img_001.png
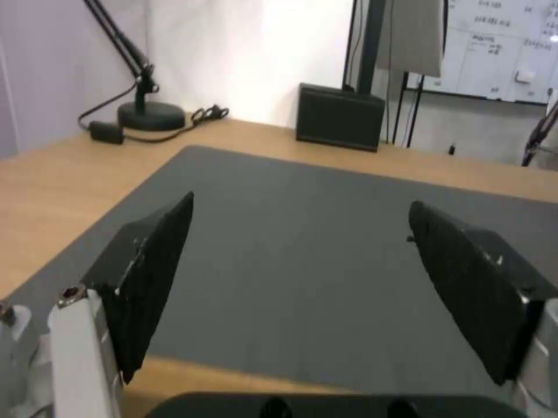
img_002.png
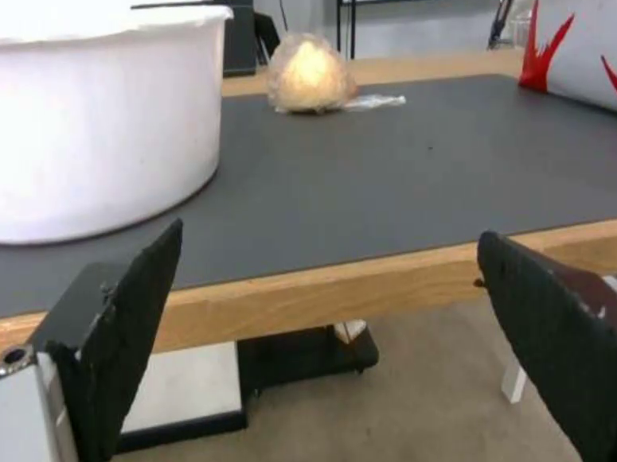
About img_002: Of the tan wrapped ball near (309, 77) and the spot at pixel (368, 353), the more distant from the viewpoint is the spot at pixel (368, 353).
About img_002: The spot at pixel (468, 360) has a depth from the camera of 129.8 cm.
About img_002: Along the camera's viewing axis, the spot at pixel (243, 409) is 111.5 cm out.
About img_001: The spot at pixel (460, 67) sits 256.6 cm from the camera.
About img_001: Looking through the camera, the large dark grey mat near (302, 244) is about 32.7 cm away.
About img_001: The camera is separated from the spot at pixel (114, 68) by 77.0 cm.
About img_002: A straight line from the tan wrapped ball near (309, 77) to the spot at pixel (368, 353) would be 91.4 cm long.
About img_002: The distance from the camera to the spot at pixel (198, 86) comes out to 26.3 cm.
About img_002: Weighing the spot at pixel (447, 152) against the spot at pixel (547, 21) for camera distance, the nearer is the spot at pixel (447, 152).
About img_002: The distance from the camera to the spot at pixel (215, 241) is 24.6 cm.
